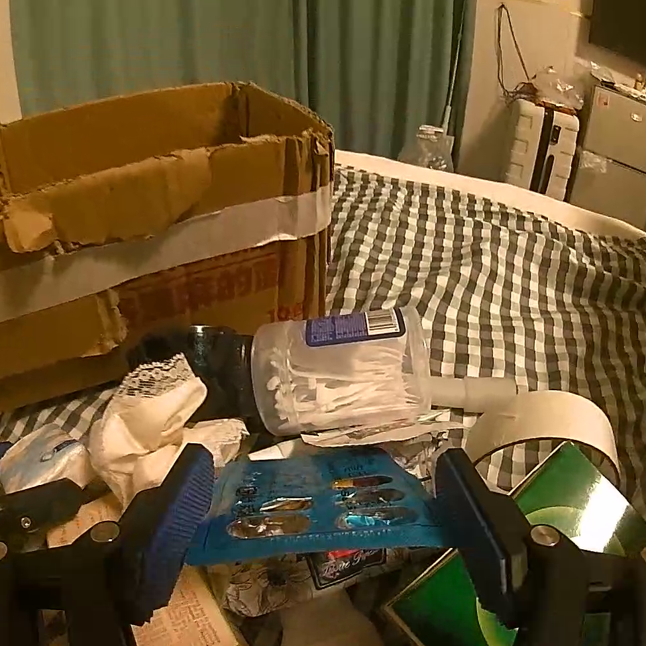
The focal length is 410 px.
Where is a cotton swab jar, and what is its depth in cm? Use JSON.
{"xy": [353, 368], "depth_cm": 19.4}
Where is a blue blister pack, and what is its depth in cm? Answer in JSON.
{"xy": [279, 509], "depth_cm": 10.3}
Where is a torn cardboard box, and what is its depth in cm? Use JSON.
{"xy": [77, 230], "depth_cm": 16.2}
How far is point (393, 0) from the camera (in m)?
1.459
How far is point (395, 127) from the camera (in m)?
1.923
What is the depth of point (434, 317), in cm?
30.7
